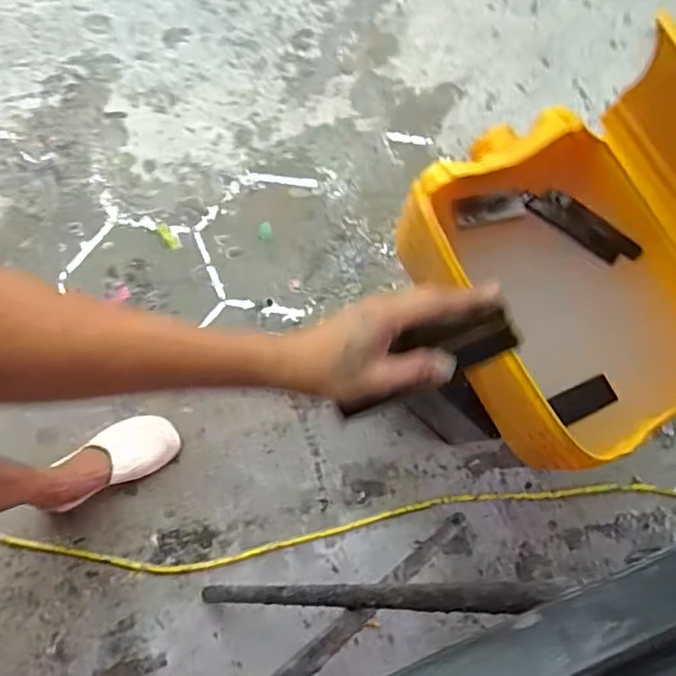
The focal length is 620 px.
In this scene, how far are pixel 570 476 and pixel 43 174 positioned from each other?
3.998 feet

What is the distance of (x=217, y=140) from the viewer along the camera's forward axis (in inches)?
51.03

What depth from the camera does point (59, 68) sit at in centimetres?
132.2

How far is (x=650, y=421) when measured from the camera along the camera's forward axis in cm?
68.9

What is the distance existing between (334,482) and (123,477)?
382 millimetres

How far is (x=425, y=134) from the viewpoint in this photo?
1.308 meters

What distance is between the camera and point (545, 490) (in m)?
1.168

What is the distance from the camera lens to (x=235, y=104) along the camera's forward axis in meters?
1.322

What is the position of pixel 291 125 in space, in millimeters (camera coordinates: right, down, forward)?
(-99, -455, 1313)

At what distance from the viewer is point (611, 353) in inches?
29.37

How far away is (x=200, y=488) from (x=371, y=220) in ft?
2.039

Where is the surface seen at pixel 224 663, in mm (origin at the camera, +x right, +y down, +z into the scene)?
(-195, 560, 1061)

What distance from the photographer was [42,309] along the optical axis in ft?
1.153

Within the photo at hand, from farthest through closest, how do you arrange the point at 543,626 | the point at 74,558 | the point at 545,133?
the point at 74,558 > the point at 545,133 > the point at 543,626

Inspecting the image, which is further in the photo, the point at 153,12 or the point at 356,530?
the point at 153,12

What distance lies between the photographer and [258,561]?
111.9 cm

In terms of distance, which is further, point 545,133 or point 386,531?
point 386,531

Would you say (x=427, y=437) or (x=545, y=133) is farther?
(x=427, y=437)

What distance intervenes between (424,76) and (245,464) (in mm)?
917

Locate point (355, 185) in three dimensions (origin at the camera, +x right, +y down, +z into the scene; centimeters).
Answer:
(3.7, -31.5, 126.9)

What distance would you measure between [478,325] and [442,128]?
0.970m

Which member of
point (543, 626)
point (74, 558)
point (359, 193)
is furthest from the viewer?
point (359, 193)

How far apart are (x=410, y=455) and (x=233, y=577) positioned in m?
0.391
